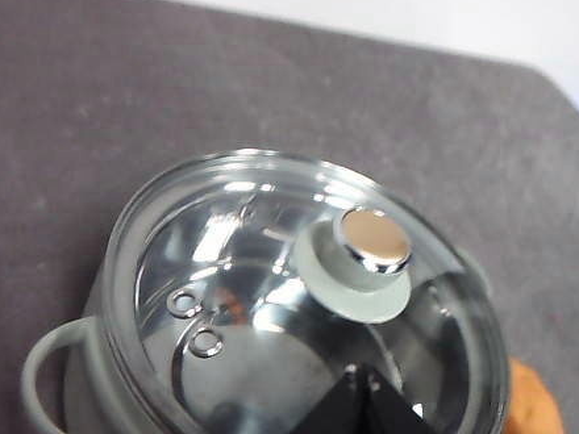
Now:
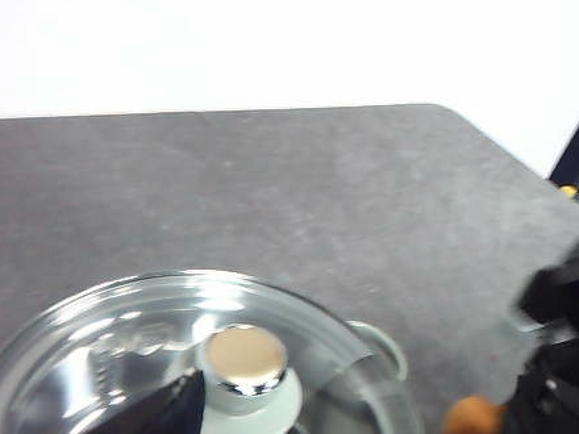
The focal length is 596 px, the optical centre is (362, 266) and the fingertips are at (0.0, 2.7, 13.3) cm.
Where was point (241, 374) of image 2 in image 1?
[369, 250]
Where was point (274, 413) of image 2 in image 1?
[384, 298]
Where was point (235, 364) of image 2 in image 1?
[366, 241]
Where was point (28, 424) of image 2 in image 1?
[158, 257]
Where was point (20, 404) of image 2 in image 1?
[155, 237]
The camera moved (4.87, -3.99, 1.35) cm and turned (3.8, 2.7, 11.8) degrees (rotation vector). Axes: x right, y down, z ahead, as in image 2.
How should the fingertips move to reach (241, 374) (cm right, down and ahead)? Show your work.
Match in image 1: (369, 250)
Lens distortion: small
Without the rotation = (369, 250) rotated by (-3.8, -2.7, -11.8) degrees = (342, 291)
Parallax in x = 342 - 241 = 101 px
Pixels from centre = 342 - 362 = -20 px
Depth = (focal length · move right - pixels from centre · move ahead) / parallax = (596 · 4.87 - (-20) · 1.35) / 101 = (2902.52 - (-27)) / 101 = 2929.52 / 101 = 29.0 cm
Right of the camera = (x - centre x) · depth / focal length = (241 - 362) · 29.0 / 596 = -5.9 cm
Down from the camera = (y - centre y) · depth / focal length = (374 - 266) · 29.0 / 596 = 5.3 cm
Offset = (right, down, depth) - fingertips = (-5.9, 5.3, 29.0) - (0.0, 2.7, 13.3) = (-5.9, 2.6, 15.7) cm
Between the fingers? no
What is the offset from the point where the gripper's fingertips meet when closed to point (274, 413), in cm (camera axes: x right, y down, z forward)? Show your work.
Match in image 1: (384, 298)
Lens distortion: small
Without the rotation = (384, 298) rotated by (-3.8, -2.7, -11.8) degrees = (366, 335)
Parallax in x = 366 - 274 = 92 px
Pixels from centre = 366 - 362 = 4 px
Depth = (focal length · move right - pixels from centre · move ahead) / parallax = (596 · 4.87 - 4 · 1.35) / 92 = (2902.52 - 5.4) / 92 = 2897.12 / 92 = 31.5 cm
Right of the camera = (x - centre x) · depth / focal length = (274 - 362) · 31.5 / 596 = -4.7 cm
Down from the camera = (y - centre y) · depth / focal length = (413 - 266) · 31.5 / 596 = 7.8 cm
Offset = (right, down, depth) - fingertips = (-4.7, 7.8, 31.5) - (0.0, 2.7, 13.3) = (-4.7, 5.1, 18.2) cm
Between the fingers? no
